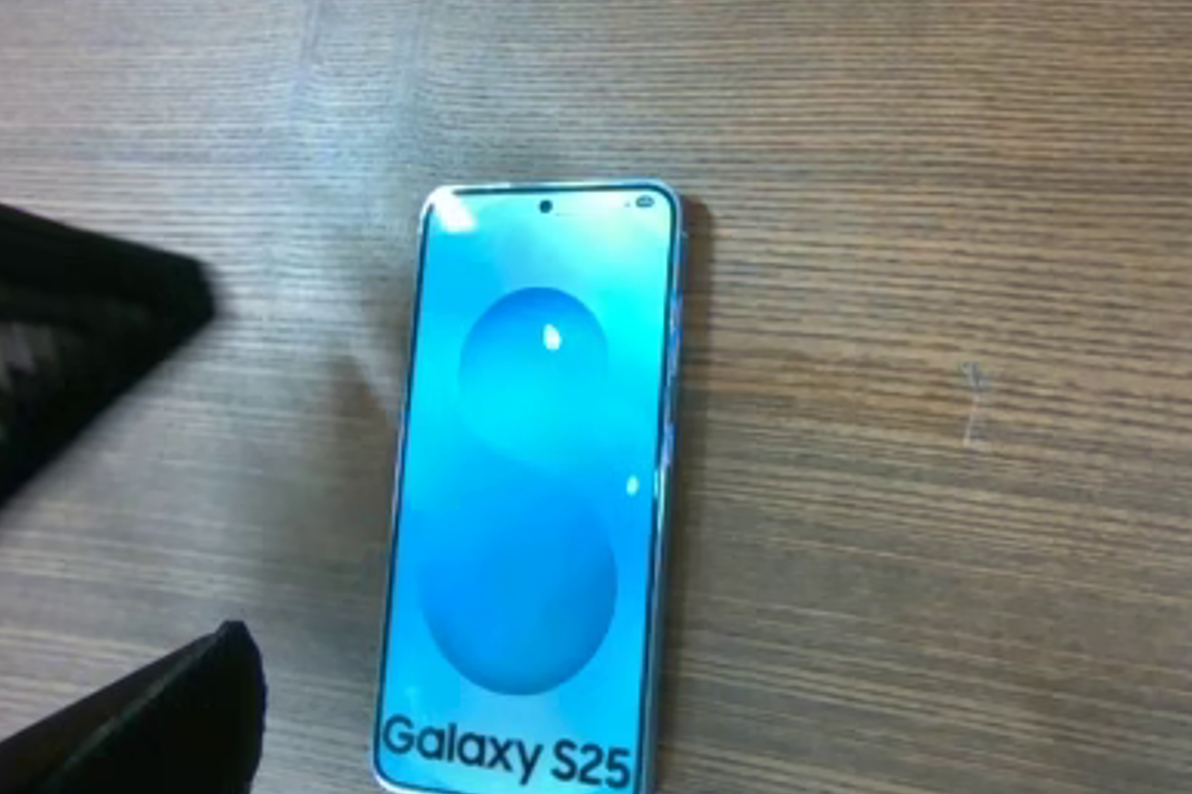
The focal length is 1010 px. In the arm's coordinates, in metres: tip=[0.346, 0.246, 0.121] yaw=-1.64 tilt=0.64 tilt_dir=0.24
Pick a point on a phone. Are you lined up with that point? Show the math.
Phone: at (520, 659)
Spot straight below the gripper: (882, 582)
Offset right in the picture ≈ -0.082 m
Offset up in the picture ≈ -0.019 m
Picture right, in the arm's axes = (cos(yaw), sin(yaw)) = (cos(-1.64), sin(-1.64)) = (-0.069, -0.998)
Picture up, in the arm's axes = (-sin(yaw), cos(yaw)) = (0.998, -0.069)
Move = offset right × picture right + offset up × picture up = -0.082 × (-0.069, -0.998) + (-0.019) × (0.998, -0.069) = (-0.013, 0.083) m
Goal = tip + move = (0.346, 0.246) + (-0.013, 0.083) = (0.333, 0.329) m
Length of the move = √((-0.013)² + 0.083²) = 0.084 m
Lined up (within 0.02 m)? 0.084 ≥ 0.02, so no
